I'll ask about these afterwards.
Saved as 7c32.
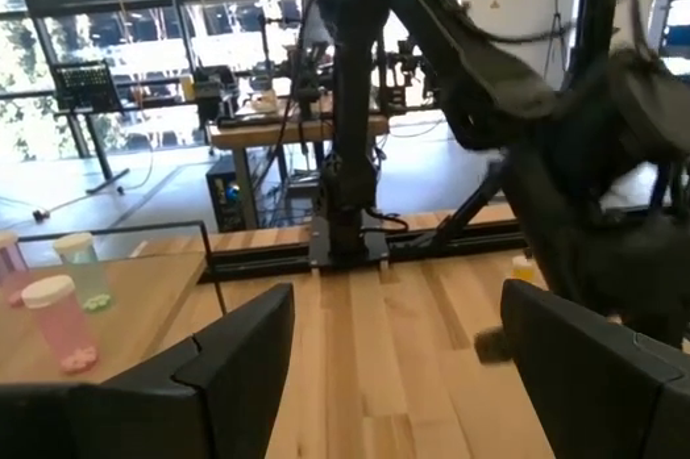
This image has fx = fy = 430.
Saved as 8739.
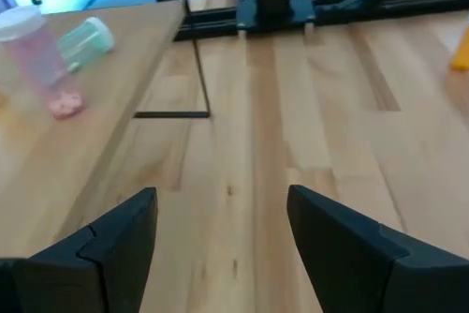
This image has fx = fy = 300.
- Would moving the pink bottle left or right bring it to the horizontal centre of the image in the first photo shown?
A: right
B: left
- A
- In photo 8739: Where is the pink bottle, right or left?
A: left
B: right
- A
